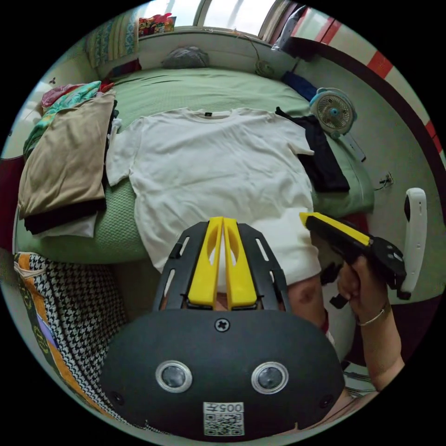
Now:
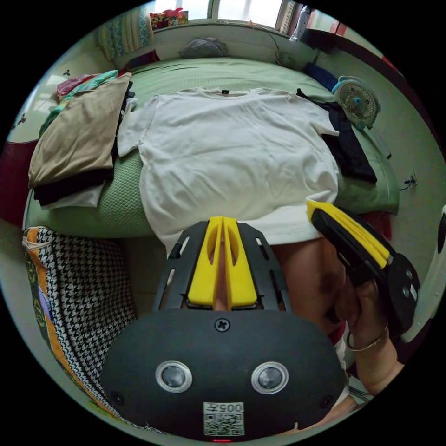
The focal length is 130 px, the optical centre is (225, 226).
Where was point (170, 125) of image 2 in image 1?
[158, 152]
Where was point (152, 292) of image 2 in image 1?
[146, 308]
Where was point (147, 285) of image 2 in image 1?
[141, 302]
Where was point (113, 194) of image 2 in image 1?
[108, 224]
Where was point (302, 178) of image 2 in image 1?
[279, 201]
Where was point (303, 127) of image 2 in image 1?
[281, 149]
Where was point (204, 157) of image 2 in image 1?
[193, 188]
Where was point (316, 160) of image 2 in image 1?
[291, 182]
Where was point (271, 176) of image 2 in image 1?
[253, 203]
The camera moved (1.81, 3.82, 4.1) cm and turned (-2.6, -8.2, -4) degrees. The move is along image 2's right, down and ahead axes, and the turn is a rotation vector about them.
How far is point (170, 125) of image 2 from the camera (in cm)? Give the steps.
In image 1: (158, 152)
Lens distortion: too large to triangulate
Depth: about 24.9 cm
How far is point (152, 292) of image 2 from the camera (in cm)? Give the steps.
In image 1: (146, 308)
Lens distortion: too large to triangulate
Depth: about 58.0 cm
